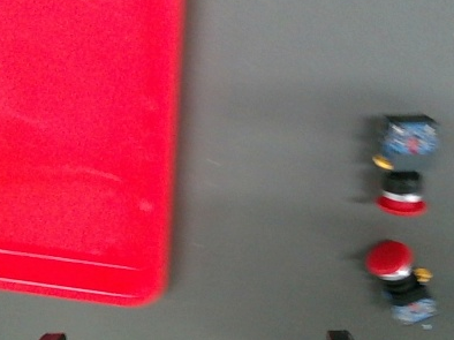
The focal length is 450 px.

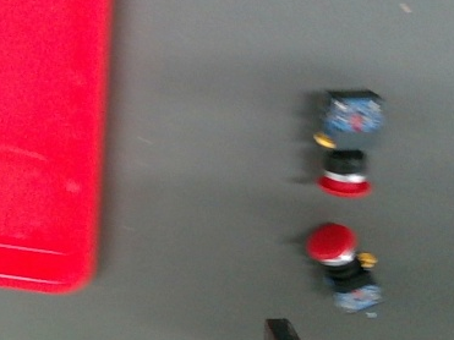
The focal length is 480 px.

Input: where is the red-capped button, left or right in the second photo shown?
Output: right
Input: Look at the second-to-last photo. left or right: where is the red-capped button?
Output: right
